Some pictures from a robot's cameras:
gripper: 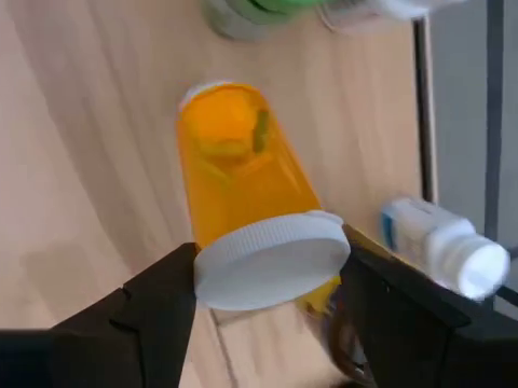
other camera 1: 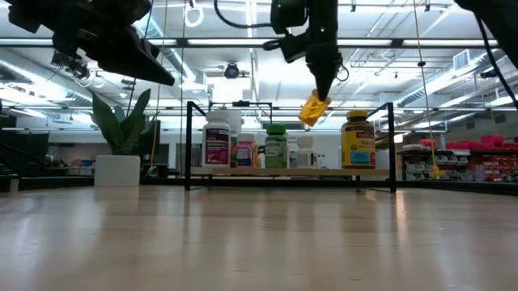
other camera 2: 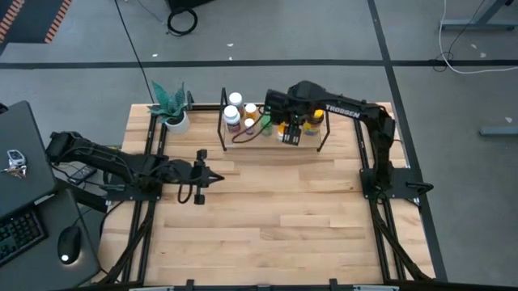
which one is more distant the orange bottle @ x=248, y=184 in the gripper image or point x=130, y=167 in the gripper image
Point x=130, y=167 in the gripper image.
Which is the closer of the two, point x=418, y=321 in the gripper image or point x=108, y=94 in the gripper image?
Point x=418, y=321 in the gripper image.
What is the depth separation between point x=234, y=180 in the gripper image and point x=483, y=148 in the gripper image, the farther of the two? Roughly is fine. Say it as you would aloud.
One hundred ten centimetres.
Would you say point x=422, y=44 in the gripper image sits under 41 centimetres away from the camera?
Yep.
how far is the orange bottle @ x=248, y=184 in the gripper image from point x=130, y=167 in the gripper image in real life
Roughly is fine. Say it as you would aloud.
Nineteen centimetres.
